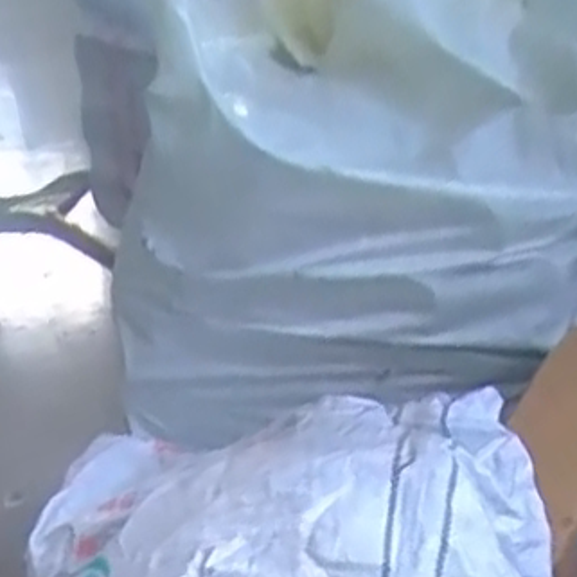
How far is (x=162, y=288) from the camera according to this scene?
3.769ft

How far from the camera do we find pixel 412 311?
1091mm

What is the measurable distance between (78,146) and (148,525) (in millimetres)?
1796

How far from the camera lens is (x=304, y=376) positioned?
1.161m

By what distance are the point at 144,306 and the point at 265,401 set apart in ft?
0.569

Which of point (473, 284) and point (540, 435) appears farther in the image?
point (473, 284)

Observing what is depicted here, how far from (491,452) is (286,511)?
18.2cm

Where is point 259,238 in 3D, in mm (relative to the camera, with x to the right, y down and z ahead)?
(-30, -50, 1073)

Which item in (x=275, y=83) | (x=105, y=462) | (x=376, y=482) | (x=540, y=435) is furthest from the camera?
(x=275, y=83)

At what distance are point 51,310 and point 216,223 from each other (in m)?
0.970

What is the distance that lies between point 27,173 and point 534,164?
1639mm

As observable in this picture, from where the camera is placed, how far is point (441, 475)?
703 millimetres

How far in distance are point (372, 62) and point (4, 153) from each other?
151.3 cm

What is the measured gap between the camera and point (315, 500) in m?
0.686

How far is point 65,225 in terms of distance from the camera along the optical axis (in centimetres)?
201.5

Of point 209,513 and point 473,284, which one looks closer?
point 209,513

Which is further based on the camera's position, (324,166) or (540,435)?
(324,166)

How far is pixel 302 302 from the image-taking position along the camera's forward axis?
1.112m

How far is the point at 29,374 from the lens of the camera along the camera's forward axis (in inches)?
63.46

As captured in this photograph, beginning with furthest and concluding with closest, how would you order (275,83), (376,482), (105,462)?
(275,83)
(105,462)
(376,482)

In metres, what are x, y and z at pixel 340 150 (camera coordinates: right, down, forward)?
(0.051, -0.138, 1.085)

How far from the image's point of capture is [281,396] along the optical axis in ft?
3.851

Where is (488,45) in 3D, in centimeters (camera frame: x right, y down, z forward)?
(20.0, -24.4, 111.9)
